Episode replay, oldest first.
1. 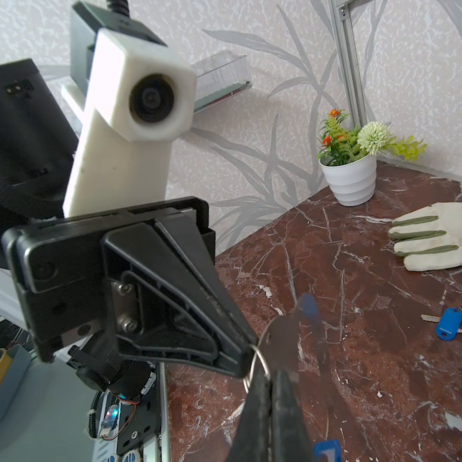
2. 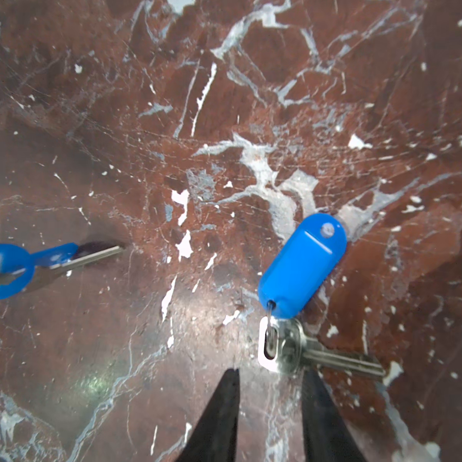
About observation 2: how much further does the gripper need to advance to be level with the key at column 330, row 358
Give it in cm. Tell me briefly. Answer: Around 1.6 centimeters forward.
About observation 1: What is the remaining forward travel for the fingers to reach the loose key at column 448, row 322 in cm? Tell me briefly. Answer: The loose key at column 448, row 322 is 20.8 centimeters ahead.
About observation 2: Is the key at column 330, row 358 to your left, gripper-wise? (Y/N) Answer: N.
